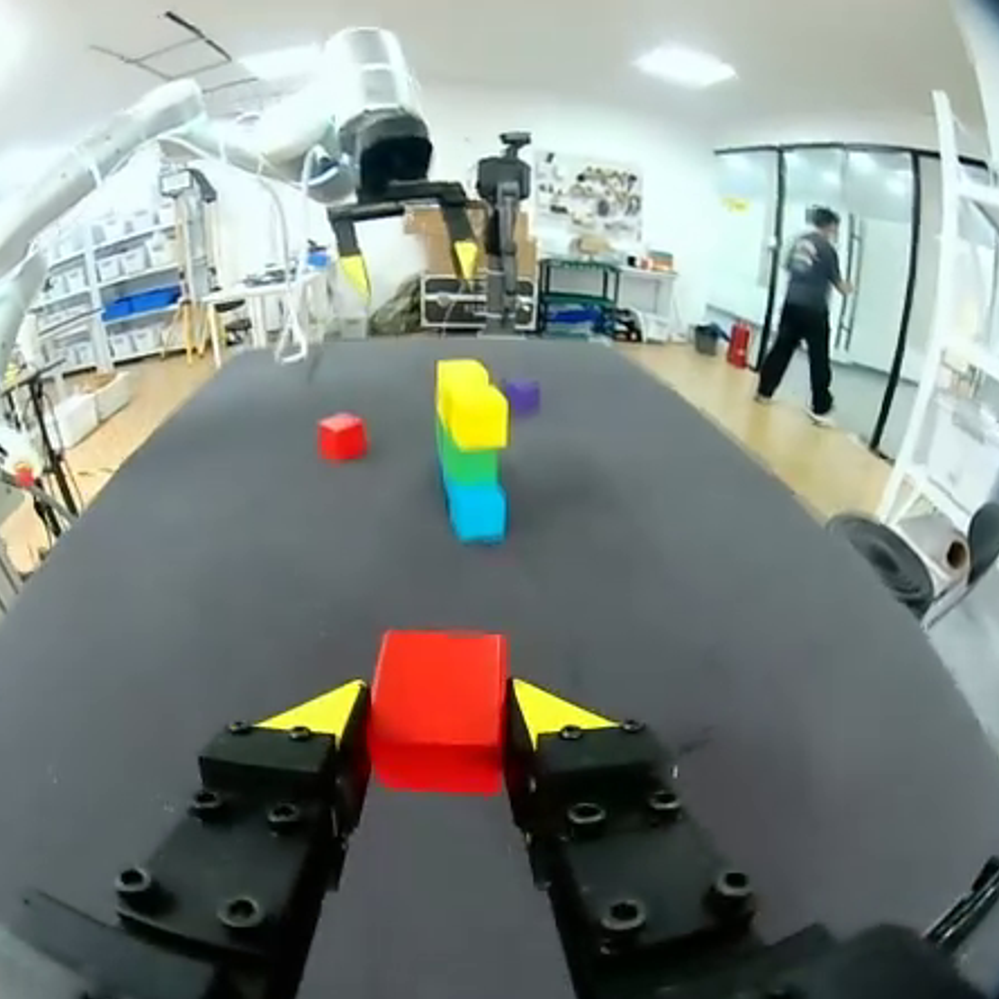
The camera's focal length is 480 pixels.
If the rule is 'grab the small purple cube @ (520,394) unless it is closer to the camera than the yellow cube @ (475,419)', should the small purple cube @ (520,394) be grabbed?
Yes
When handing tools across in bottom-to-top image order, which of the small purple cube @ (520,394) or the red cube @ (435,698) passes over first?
The red cube
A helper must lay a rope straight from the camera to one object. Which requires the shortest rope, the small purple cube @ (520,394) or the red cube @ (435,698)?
The red cube
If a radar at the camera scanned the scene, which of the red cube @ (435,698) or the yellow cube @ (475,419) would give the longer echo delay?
The yellow cube
